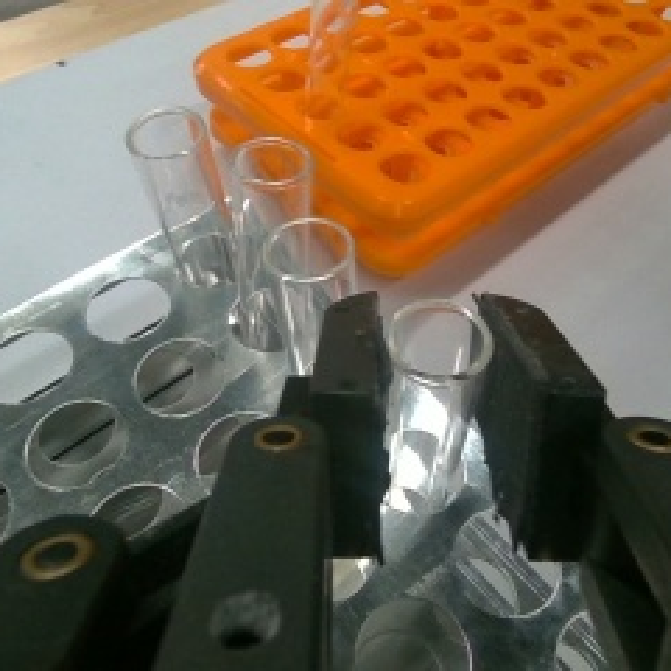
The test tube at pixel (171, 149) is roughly 12 mm across.
